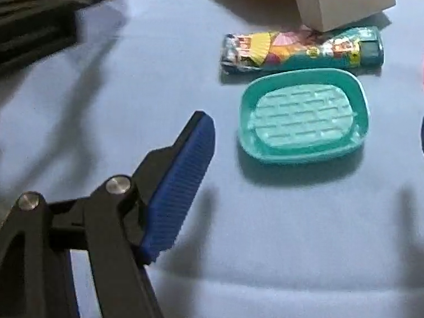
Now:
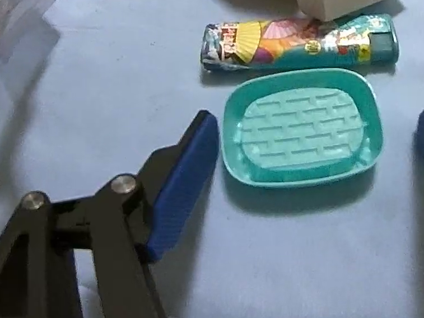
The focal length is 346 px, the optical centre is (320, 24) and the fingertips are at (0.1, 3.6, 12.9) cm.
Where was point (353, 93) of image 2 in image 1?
[345, 88]
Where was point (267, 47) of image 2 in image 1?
[276, 52]
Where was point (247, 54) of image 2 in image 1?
[259, 58]
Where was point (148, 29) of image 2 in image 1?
[174, 38]
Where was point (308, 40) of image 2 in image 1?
[309, 47]
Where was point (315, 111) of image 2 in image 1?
[314, 102]
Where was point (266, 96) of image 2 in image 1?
[274, 90]
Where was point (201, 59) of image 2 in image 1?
[221, 62]
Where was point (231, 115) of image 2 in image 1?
[245, 106]
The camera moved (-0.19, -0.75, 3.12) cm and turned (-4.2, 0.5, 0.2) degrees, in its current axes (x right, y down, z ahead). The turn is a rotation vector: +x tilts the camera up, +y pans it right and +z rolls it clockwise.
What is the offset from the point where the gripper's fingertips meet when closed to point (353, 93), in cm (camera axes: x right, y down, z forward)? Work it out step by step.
In image 1: (345, 88)
Lens distortion: small
With the camera's turn undone = (345, 88) rotated by (4.2, -0.5, -0.2) degrees = (342, 62)
Disparity in y = 62 - 93 = -31 px
Pixels from centre = 62 - 24 = 38 px
Depth = (focal length × move down - pixels from centre × move ahead) / disparity = (346 × (-0.75) - 38 × 3.12) / (-31) = (-259.5 - 118.56) / (-31) = -378.06 / (-31) = 12.2 cm
Right of the camera = (x - centre x) × depth / focal length = (353 - 320) × 12.2 / 346 = 1.2 cm
Down from the camera = (y - centre y) × depth / focal length = (93 - 24) × 12.2 / 346 = 2.4 cm
From the fingertips = (right, down, depth) - fingertips = (1.2, 2.4, 12.2) - (0.1, 3.6, 12.9) = (1.1, -1.2, -0.7) cm
Between the fingers? maybe
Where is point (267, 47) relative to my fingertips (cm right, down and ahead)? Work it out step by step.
In image 1: (276, 52)
Lens distortion: small
With the camera's turn undone = (276, 52) rotated by (4.2, -0.5, -0.2) degrees = (273, 27)
Disparity in y = 27 - 47 = -20 px
Pixels from centre = 27 - 24 = 3 px
Depth = (focal length × move down - pixels from centre × move ahead) / disparity = (346 × (-0.75) - 3 × 3.12) / (-20) = (-259.5 - 9.36) / (-20) = -268.86 / (-20) = 13.4 cm
Right of the camera = (x - centre x) × depth / focal length = (267 - 320) × 13.4 / 346 = -2.1 cm
Down from the camera = (y - centre y) × depth / focal length = (47 - 24) × 13.4 / 346 = 0.9 cm
From the fingertips = (right, down, depth) - fingertips = (-2.1, 0.9, 13.4) - (0.1, 3.6, 12.9) = (-2.2, -2.7, 0.5) cm
Between the fingers? no
